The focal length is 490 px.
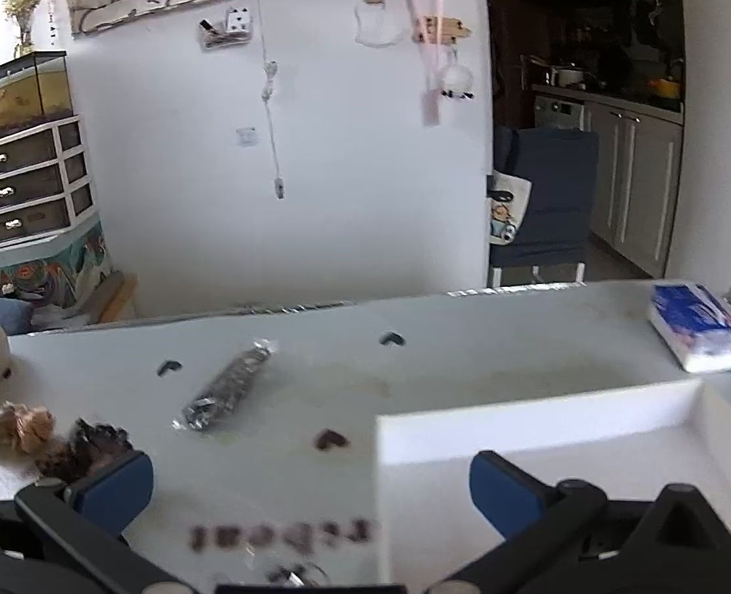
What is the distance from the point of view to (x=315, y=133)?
1289 mm

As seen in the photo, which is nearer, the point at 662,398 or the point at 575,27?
the point at 662,398

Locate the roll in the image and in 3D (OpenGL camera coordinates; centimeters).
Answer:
(233, 387), at (-12.9, -8.9, -46.3)

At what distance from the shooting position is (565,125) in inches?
108.53

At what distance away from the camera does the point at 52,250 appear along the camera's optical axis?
3.380ft

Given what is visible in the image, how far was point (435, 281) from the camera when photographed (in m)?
1.539

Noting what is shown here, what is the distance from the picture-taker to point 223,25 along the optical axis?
1.109 metres

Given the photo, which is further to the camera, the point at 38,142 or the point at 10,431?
the point at 38,142

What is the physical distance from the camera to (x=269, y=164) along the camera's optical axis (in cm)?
131.4

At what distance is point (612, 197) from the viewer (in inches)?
94.73

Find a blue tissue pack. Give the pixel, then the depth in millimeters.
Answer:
(697, 328), 452 millimeters

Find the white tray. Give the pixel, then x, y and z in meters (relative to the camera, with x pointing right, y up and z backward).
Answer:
(503,433), at (0.115, -0.110, -0.382)

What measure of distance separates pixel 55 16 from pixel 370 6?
2.876 ft

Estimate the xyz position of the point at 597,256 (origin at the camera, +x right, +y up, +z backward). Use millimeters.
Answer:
(1287, 238, -2503)

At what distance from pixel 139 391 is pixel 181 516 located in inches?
7.70

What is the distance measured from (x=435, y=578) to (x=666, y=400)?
26.8cm

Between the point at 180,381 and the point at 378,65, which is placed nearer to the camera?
the point at 180,381

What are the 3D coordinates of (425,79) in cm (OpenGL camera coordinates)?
(17.4, 59.7, -124.8)

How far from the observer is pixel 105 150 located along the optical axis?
1.230 meters

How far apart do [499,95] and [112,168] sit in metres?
2.851
